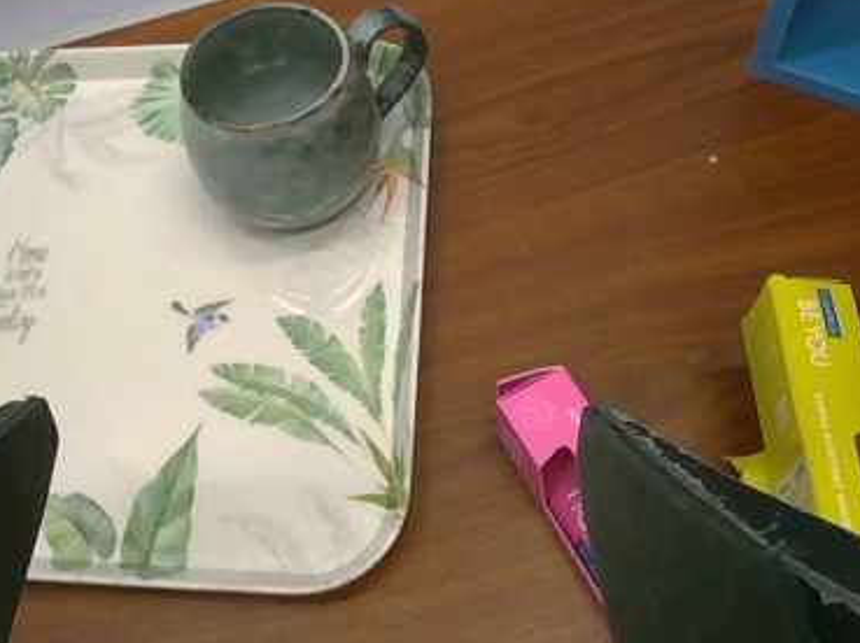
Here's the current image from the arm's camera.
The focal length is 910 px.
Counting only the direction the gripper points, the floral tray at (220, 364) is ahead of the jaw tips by 180 millimetres.
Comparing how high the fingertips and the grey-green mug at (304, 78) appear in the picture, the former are lower.
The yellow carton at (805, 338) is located 255 millimetres from the end effector's fingertips.
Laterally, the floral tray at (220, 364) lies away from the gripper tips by 59 millimetres to the left.
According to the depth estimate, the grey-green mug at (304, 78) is 444 millimetres from the camera.
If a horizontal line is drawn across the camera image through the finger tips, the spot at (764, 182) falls above it.
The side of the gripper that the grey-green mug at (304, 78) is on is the left.
